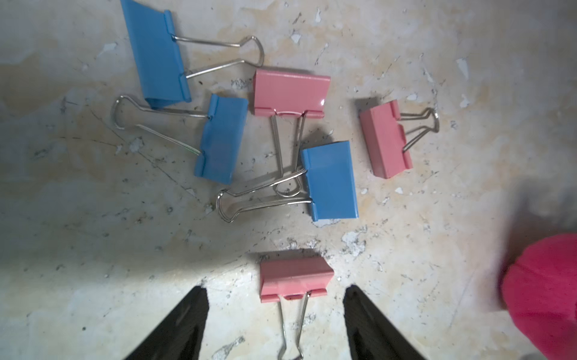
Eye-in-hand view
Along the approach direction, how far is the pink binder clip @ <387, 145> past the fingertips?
0.084 m.

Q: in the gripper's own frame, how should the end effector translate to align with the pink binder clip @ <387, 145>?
0.082 m right and 0.042 m up.

